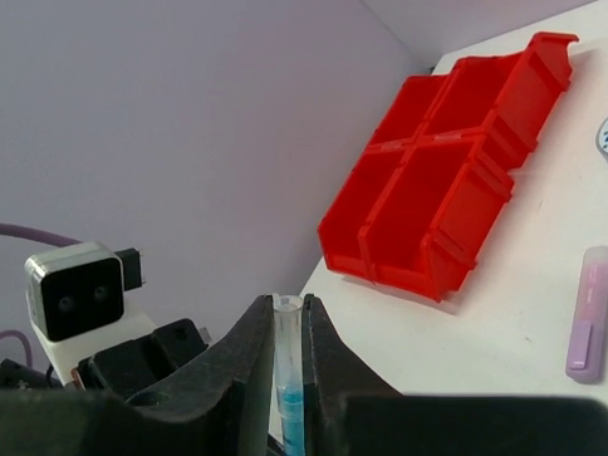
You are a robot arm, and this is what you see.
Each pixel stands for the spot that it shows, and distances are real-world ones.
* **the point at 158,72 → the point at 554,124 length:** 543 mm
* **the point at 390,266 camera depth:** 594 mm
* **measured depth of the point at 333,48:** 863 mm
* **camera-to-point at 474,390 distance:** 444 mm
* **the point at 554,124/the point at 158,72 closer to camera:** the point at 554,124
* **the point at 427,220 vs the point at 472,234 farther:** the point at 427,220
